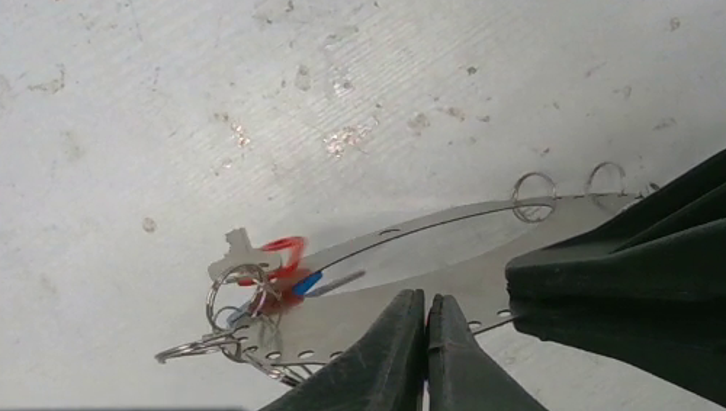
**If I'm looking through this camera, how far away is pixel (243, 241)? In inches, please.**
12.0

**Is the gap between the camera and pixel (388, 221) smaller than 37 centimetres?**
yes

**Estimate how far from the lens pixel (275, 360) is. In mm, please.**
307

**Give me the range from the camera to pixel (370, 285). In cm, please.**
30.0

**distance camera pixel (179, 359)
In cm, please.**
31.5

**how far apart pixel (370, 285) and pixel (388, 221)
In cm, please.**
3.2

